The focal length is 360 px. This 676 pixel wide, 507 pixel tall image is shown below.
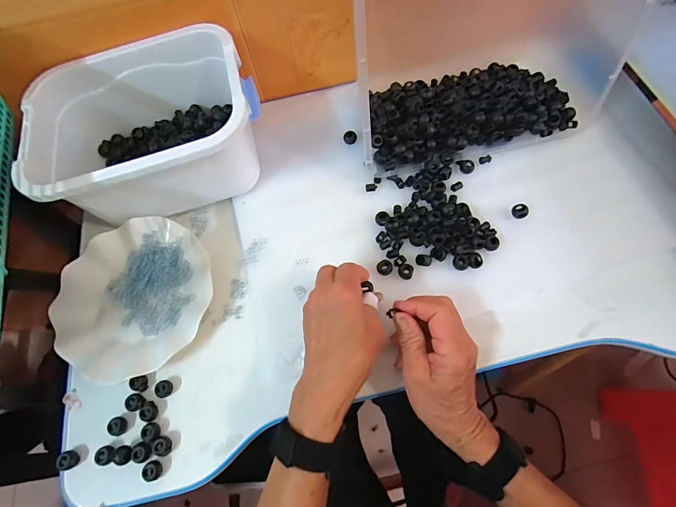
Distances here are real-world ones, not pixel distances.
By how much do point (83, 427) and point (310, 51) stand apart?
0.532 m

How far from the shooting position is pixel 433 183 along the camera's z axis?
0.454 m

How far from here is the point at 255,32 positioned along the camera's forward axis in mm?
467

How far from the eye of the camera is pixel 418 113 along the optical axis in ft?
1.517

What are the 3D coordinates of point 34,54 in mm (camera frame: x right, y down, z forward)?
(-385, -253, 459)

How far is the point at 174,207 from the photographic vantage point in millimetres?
469

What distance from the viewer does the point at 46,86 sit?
16.80 inches

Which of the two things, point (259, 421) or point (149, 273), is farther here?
point (149, 273)

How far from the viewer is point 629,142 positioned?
1.606 feet

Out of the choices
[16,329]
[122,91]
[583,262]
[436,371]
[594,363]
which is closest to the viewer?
[436,371]

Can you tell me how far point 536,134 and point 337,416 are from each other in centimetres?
42.2

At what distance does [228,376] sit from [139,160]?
0.804ft

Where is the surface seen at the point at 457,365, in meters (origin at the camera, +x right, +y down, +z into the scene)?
(0.102, 0.096, 0.311)

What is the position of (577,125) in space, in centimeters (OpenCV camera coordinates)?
(30.7, -16.4, 46.4)

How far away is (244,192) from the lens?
47.7 cm

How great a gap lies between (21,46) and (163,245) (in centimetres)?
30.5

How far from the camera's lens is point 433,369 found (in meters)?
0.323

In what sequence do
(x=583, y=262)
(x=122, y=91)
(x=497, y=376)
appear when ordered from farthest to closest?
(x=497, y=376), (x=122, y=91), (x=583, y=262)

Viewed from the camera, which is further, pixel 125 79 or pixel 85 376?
pixel 125 79

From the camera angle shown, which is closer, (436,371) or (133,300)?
(436,371)

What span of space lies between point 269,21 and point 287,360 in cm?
42.1

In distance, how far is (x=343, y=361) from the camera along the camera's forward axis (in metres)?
0.289

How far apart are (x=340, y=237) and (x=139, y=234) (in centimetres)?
24.8
